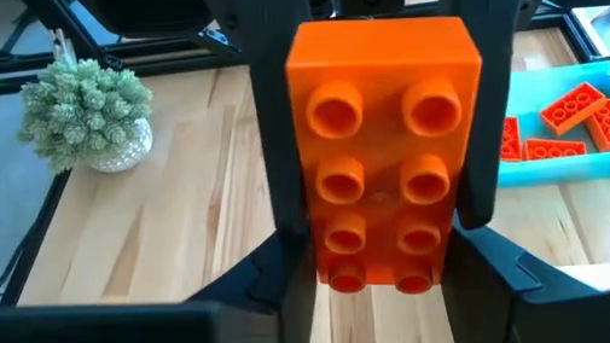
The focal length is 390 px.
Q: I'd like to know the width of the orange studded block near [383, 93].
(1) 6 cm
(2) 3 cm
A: 2
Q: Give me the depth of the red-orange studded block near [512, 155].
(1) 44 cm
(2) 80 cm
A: 1
